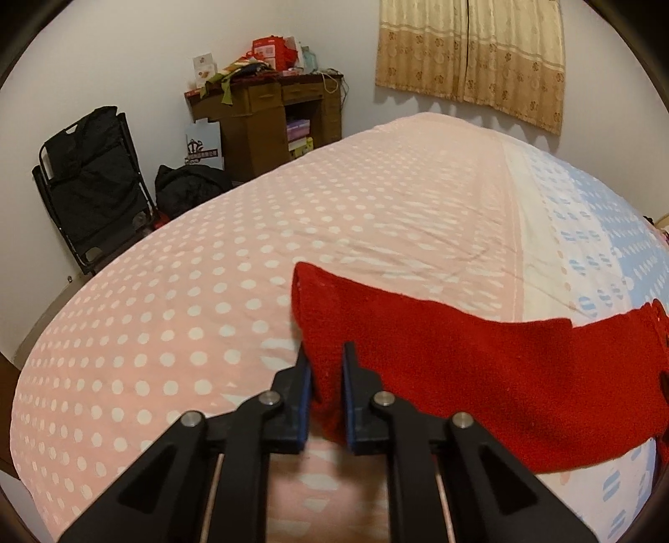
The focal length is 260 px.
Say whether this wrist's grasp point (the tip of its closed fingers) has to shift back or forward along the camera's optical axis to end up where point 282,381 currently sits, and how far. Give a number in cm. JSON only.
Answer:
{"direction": "back", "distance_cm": 4.7}

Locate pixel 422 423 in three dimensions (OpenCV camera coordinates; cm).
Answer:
(2.7, 4.0, 6.1)

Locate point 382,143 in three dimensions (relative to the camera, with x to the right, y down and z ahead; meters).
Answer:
(0.094, -0.246, 0.394)

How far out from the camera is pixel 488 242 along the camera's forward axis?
194mm

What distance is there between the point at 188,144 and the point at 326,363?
162.6 cm

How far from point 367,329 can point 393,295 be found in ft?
0.105

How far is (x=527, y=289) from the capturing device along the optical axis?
0.154m

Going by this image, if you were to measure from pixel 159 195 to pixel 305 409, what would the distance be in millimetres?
1427

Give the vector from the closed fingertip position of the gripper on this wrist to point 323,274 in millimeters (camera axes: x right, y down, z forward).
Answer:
(-3, -40, 17)

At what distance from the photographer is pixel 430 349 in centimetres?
10.9

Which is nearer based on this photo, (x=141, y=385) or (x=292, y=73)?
(x=141, y=385)

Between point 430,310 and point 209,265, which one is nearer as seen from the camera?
point 430,310

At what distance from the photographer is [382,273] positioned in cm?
16.5

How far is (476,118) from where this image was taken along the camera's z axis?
1.247 metres

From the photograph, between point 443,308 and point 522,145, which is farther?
point 522,145

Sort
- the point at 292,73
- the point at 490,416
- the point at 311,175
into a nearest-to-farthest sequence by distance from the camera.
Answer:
the point at 490,416, the point at 311,175, the point at 292,73

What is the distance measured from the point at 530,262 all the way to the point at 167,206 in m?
1.381

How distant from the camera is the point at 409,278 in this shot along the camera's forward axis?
162mm

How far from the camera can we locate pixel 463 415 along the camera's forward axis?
0.062m

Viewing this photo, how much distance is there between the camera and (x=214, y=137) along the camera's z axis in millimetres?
1152

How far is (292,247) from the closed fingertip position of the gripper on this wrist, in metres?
0.087

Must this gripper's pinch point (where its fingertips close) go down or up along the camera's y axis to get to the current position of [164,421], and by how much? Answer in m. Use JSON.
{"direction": "down", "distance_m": 0.033}

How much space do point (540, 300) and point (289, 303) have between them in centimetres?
18.5

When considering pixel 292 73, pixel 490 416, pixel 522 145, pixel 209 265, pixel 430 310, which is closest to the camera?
pixel 490 416

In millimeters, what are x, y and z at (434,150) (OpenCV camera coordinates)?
(186, -235, 378)

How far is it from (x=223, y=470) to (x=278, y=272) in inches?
5.30

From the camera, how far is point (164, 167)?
3.646 feet
